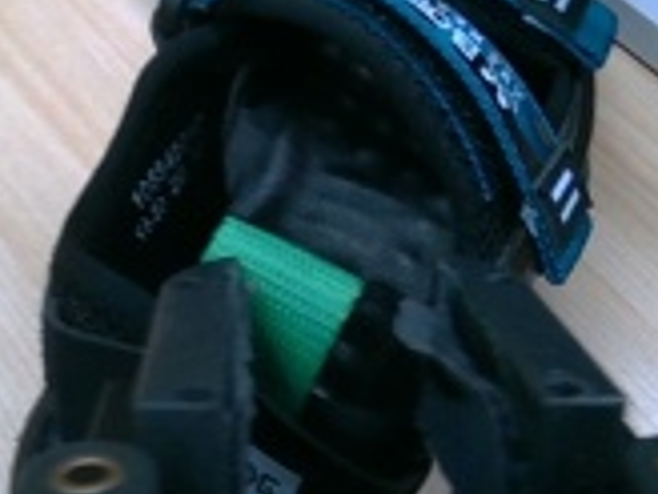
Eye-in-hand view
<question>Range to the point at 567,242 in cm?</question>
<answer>16 centimeters</answer>
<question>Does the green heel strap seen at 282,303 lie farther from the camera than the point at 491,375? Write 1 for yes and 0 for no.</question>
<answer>1</answer>
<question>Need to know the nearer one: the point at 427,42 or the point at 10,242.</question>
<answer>the point at 427,42</answer>
